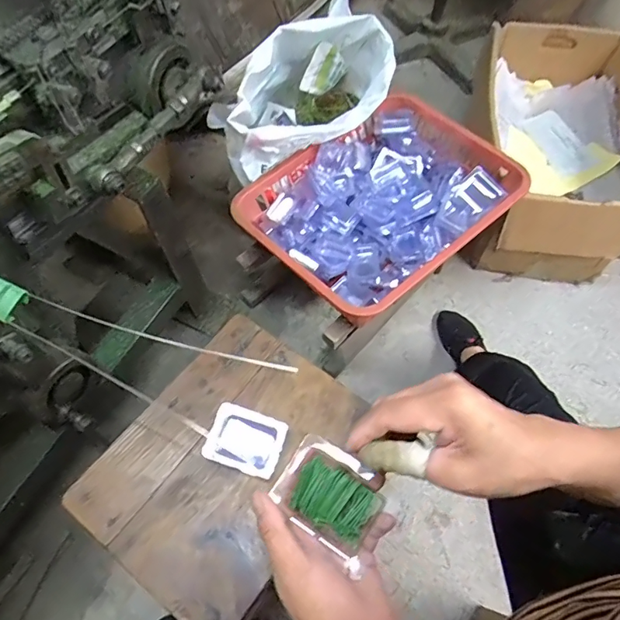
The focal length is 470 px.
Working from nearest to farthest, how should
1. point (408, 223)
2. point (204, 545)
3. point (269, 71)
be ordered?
point (204, 545) < point (408, 223) < point (269, 71)

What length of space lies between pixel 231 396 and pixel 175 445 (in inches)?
3.54

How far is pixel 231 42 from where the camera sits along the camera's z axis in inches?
58.64

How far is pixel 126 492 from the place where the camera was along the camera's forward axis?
0.555 m

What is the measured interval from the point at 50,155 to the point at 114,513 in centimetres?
44.7

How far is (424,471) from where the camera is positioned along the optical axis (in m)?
0.282

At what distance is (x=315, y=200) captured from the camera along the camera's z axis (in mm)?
957

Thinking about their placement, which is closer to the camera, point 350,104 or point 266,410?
point 266,410

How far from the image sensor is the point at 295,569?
0.296 m

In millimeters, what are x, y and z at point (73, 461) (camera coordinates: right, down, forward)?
(-473, 304, 936)

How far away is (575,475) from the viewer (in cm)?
28.9

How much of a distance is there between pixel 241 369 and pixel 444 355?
0.676 meters

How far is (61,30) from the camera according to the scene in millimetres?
540

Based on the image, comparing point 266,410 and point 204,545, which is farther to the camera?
point 266,410

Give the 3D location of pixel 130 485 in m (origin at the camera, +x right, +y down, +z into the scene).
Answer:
(-0.214, 0.210, 0.558)

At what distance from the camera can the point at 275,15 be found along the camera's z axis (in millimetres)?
1696

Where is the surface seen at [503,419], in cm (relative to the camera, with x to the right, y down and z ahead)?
(11.8, 6.6, 28.4)

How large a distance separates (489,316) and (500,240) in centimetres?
20.6

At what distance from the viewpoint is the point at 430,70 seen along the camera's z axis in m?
1.726

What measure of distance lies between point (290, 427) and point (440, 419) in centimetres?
33.9

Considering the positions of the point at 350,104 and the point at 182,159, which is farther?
the point at 182,159

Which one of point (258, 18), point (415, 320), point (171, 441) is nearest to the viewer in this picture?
point (171, 441)

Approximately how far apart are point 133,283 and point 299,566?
1.109 meters
